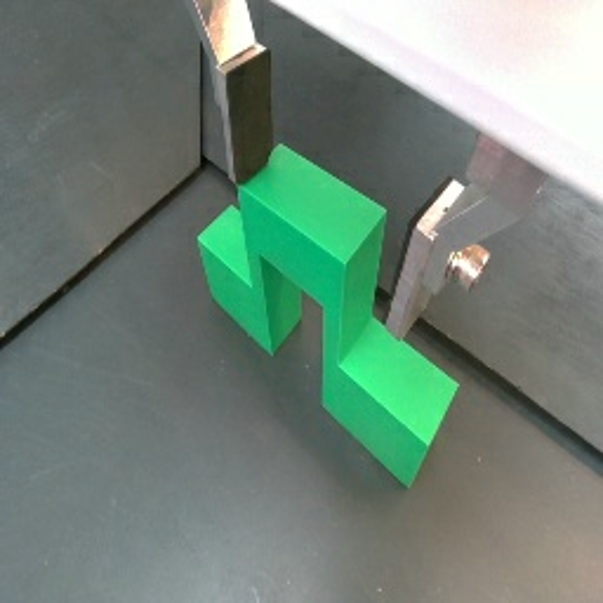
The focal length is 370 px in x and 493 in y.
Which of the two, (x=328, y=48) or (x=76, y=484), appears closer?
(x=76, y=484)

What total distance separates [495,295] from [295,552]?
0.158 m

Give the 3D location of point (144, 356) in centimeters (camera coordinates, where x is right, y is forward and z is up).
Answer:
(-10.0, 24.7, -2.7)

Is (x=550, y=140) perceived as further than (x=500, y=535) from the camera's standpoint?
No

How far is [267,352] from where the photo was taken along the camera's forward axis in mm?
244

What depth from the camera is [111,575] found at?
18.5 cm

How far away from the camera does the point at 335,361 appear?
0.185 meters

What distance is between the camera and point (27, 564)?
0.189m

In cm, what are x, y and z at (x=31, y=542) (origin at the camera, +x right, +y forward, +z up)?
(-13.9, 19.4, -9.5)

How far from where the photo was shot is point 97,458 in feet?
0.703

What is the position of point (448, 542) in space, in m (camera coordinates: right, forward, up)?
(0.078, 0.186, -0.091)

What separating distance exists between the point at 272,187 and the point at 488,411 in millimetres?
162

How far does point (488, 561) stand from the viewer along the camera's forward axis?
0.594 ft

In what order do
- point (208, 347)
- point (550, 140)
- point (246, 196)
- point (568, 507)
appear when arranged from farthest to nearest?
point (208, 347)
point (568, 507)
point (246, 196)
point (550, 140)

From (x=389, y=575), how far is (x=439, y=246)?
0.440 feet

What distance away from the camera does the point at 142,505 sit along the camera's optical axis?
201mm

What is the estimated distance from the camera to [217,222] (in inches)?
9.39

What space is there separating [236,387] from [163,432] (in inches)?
1.87

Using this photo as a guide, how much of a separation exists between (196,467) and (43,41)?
0.833ft

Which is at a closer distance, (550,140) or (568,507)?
(550,140)

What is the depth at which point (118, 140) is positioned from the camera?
0.961ft

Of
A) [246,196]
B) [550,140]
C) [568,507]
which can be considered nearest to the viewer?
[550,140]

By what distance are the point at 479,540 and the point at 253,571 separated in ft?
0.378
